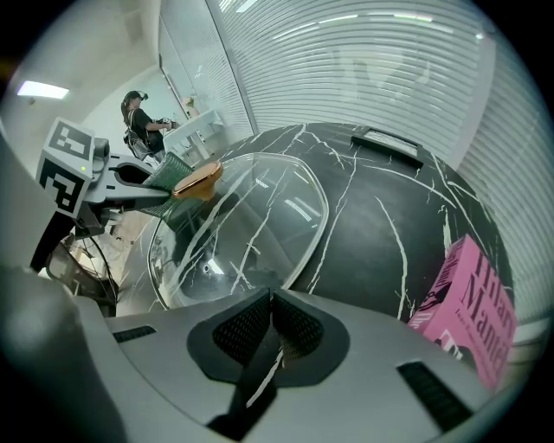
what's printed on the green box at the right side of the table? The box on the right is pink, not green, and it has dark lettering on it.
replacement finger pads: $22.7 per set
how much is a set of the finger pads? A set costs $22.7.
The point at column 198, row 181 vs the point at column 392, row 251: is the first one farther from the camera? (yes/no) Yes
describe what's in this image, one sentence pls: A fisheye view over a gripper shows a black marbled table with a clear glass-like bowl or dish, a pink box, and another gripper holding a brown object, with a seated person in the background.
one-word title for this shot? Grippers
